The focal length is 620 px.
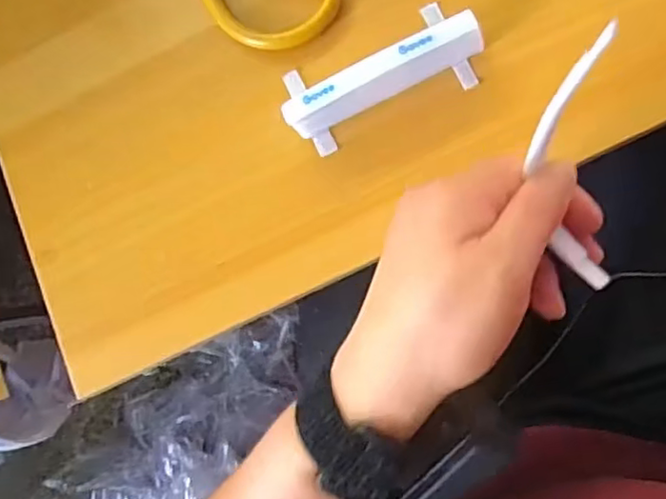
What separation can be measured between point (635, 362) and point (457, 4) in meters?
0.243

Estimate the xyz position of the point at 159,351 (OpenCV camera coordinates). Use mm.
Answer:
(-103, 63, 407)

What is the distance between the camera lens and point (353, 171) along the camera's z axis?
0.388m

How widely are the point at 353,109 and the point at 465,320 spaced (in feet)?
0.558

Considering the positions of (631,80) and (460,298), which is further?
(631,80)

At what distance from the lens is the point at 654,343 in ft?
1.157

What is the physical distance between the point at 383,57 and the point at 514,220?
0.150 metres

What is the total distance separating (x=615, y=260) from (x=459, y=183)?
6.42 inches

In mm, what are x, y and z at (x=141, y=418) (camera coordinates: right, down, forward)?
(-254, 231, 915)

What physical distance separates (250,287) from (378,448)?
176 mm

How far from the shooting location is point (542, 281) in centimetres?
28.2

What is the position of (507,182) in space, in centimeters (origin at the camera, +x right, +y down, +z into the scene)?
(7.5, -2.9, 25.5)

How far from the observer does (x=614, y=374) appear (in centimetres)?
36.4

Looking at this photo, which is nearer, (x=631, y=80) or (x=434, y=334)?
(x=434, y=334)

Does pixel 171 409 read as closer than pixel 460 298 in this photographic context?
No

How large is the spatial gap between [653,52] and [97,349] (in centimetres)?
38.0

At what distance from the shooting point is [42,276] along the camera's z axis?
0.427 meters

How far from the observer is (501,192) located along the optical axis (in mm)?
252

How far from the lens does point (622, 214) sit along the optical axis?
1.154 ft

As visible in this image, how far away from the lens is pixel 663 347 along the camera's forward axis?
1.146 feet

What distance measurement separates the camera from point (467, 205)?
24.6 cm

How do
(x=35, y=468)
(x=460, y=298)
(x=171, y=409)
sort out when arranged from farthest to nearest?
1. (x=35, y=468)
2. (x=171, y=409)
3. (x=460, y=298)

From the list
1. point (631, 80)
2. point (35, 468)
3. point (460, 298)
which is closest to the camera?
point (460, 298)
